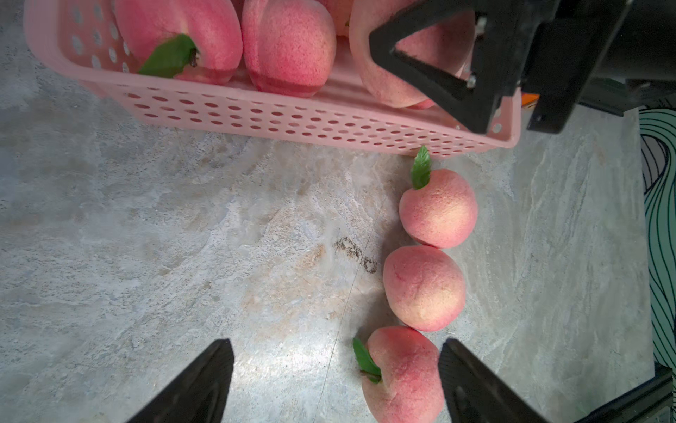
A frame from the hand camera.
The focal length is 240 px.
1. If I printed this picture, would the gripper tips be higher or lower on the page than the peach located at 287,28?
lower
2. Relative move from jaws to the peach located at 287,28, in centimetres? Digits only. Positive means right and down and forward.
-3.3, -12.2, 14.2
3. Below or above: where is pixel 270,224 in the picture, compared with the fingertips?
above
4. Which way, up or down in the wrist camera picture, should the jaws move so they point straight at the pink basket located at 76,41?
up
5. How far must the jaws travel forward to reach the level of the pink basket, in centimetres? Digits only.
8.8
